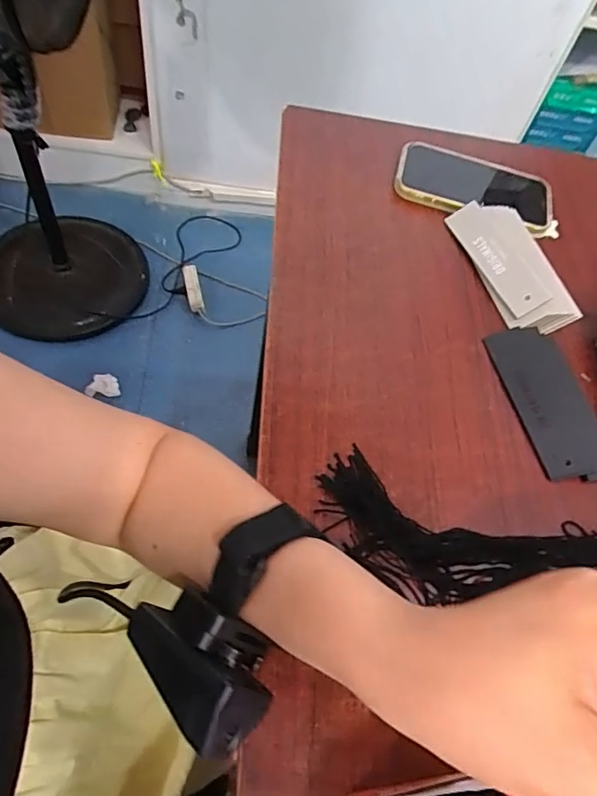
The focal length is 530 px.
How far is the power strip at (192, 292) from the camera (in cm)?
138.4
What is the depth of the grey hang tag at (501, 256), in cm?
46.3
